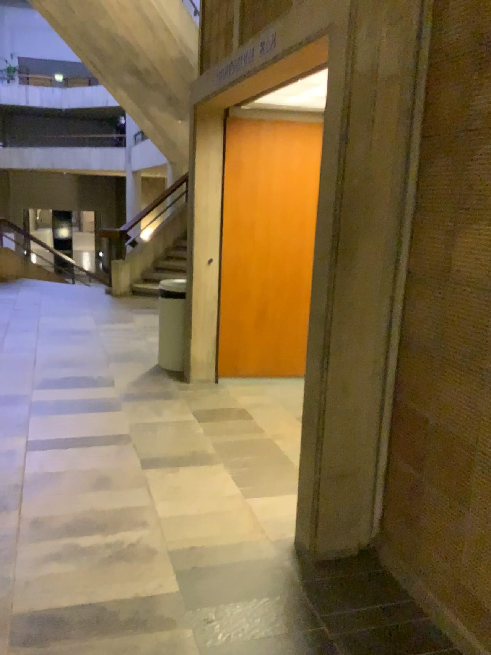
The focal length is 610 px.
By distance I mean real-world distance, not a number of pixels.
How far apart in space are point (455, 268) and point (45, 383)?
3270mm

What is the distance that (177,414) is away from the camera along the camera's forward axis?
4.03 m

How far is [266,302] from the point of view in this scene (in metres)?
4.82

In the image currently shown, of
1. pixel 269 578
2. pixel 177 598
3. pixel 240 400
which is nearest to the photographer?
pixel 177 598

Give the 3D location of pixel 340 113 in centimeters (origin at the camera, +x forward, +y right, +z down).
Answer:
(216, 34, -76)

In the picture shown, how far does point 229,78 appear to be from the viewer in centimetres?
343

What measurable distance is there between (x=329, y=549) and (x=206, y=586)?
22.0 inches

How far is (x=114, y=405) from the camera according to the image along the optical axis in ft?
13.4

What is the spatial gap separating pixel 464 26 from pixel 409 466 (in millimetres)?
1587

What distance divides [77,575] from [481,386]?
1621 mm

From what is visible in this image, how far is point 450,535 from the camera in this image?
85.1 inches

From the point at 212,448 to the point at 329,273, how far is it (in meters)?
1.61

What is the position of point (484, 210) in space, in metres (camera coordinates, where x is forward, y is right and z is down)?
(1.96, 0.76, -0.37)

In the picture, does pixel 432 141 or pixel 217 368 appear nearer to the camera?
pixel 432 141

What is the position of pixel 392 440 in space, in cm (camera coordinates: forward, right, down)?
(254, 61, 47)

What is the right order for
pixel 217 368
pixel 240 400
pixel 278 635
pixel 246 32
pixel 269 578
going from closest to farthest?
1. pixel 278 635
2. pixel 269 578
3. pixel 246 32
4. pixel 240 400
5. pixel 217 368

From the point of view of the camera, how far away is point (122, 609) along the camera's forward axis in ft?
7.02

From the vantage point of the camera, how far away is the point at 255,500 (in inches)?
117

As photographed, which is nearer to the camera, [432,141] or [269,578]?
[432,141]

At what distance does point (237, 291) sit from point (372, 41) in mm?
2749

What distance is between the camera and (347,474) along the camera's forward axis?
2507mm

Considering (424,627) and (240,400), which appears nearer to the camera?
(424,627)

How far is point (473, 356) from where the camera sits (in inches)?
80.2
